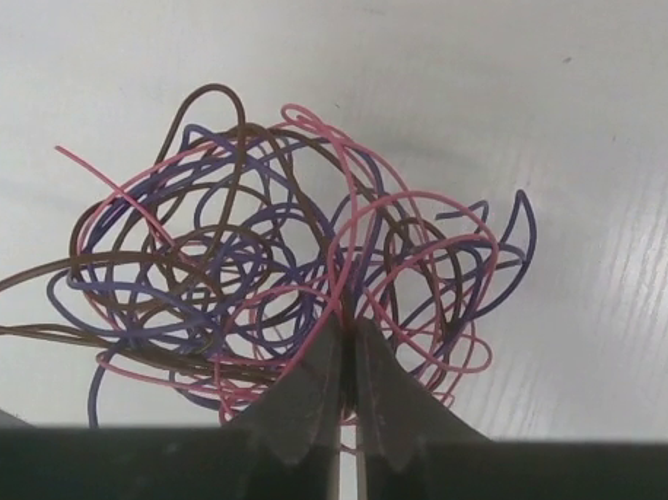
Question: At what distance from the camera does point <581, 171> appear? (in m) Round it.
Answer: 0.24 metres

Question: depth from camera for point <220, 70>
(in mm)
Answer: 297 millimetres

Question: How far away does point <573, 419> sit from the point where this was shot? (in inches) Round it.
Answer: 10 inches

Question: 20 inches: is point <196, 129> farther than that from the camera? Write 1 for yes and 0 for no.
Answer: 0

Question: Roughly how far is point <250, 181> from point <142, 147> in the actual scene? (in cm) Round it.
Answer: 7 centimetres

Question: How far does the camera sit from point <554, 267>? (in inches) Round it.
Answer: 10 inches

